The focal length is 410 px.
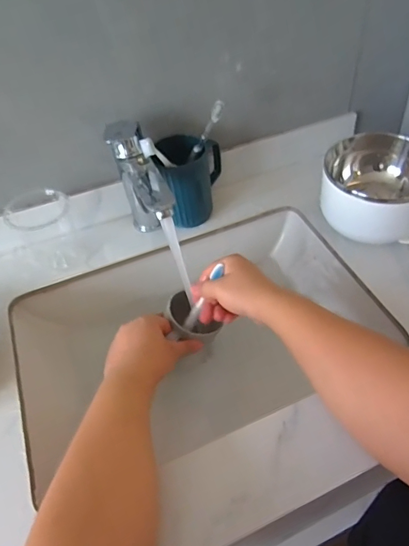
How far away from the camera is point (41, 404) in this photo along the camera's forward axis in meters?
0.557

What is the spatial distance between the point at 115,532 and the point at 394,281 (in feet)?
1.406

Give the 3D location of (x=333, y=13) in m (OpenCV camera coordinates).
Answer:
(0.188, -0.370, 0.602)

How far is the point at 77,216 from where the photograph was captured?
64.4 centimetres

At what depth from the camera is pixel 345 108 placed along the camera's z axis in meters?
0.706

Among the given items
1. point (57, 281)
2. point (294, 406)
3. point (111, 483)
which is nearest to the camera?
point (111, 483)

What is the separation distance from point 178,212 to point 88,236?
0.507 feet

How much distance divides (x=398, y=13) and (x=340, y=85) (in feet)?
0.406

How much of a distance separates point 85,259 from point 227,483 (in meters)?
0.374

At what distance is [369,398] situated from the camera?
35.5cm

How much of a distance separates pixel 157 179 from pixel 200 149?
0.098 metres

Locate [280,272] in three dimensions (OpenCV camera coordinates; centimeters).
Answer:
(12.9, 0.0, 68.3)

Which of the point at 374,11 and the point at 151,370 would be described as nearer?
the point at 151,370

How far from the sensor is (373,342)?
0.384 m

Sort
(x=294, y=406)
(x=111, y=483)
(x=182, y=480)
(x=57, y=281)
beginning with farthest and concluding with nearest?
(x=57, y=281) → (x=294, y=406) → (x=182, y=480) → (x=111, y=483)

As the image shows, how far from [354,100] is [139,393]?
594 millimetres

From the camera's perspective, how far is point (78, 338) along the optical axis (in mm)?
626

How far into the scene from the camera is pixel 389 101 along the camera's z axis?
725 millimetres

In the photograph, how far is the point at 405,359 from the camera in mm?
366

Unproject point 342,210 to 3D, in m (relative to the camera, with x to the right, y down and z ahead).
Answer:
(0.184, -0.082, 0.535)

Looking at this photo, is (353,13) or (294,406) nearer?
(294,406)

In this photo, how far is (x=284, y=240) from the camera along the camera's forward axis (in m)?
0.676

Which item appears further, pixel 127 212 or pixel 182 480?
pixel 127 212
